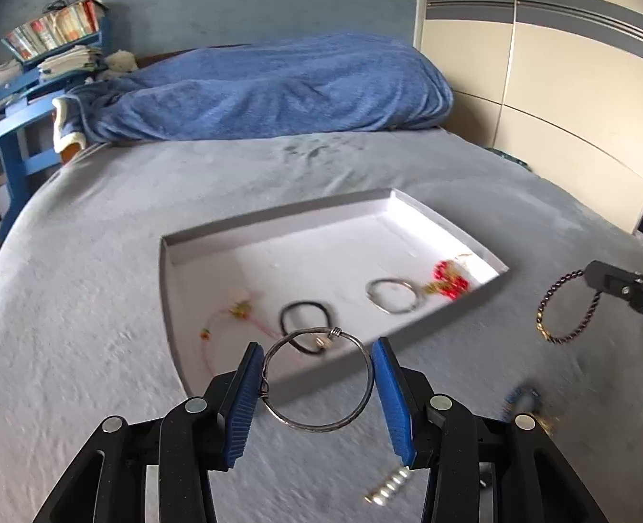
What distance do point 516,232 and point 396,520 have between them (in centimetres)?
43.0

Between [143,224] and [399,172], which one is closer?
[143,224]

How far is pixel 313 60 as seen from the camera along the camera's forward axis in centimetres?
91.2

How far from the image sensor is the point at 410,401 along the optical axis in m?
0.074

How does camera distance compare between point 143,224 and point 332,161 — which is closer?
point 143,224

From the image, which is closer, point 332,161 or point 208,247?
point 208,247

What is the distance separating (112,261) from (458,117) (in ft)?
6.052

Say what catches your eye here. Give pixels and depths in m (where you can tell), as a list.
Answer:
- black band (305,316)
- blue blanket (271,88): 0.802 m
- pink cord bracelet (229,316)
- thin metal bangle (318,381)
- dark beaded bracelet (567,306)
- short pearl strand (389,481)

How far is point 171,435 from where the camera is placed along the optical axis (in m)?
0.057

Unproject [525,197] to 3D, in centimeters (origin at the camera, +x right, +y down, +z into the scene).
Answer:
(45.1, -14.8, 52.7)

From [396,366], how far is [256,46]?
127.1 cm

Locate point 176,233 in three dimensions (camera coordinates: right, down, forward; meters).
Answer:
(-0.143, -0.030, 0.267)

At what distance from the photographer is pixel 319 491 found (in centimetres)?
12.8

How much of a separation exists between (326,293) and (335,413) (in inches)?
4.48

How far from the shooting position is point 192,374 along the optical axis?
16.4 cm

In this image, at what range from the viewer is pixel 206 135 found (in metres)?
0.777

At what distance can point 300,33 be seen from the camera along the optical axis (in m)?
1.343

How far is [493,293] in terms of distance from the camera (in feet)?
0.856
